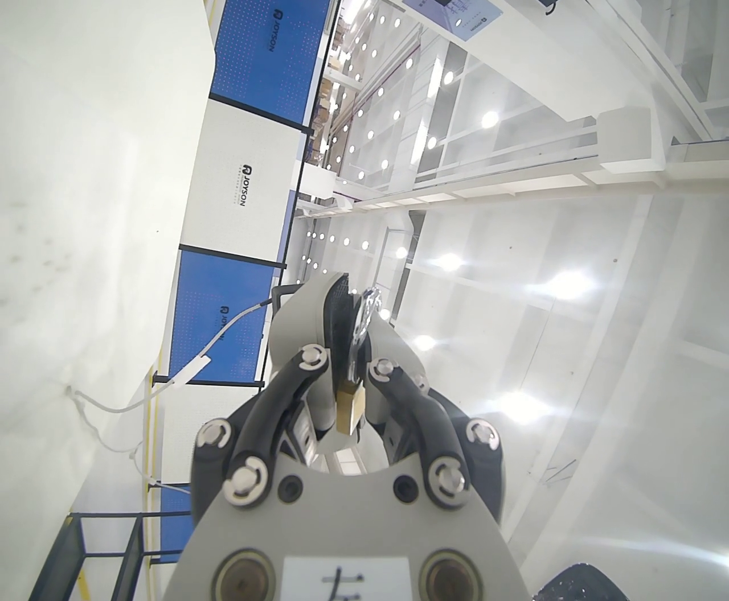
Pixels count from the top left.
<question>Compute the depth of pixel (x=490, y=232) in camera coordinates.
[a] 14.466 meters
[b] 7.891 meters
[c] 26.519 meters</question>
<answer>b</answer>
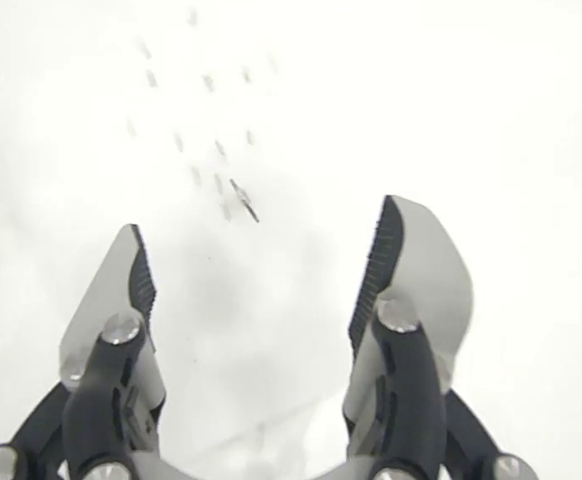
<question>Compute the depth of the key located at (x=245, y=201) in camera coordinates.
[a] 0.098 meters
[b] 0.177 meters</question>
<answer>b</answer>
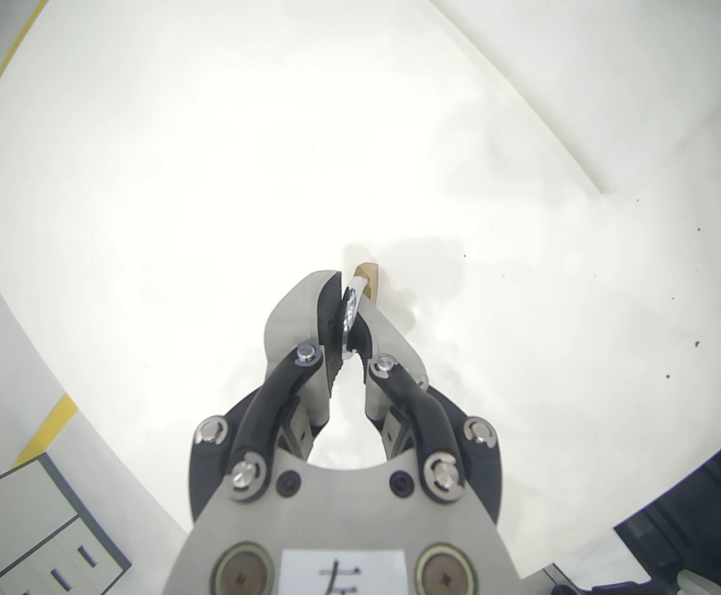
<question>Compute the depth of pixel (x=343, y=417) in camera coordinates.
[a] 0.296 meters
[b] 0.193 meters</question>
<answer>b</answer>
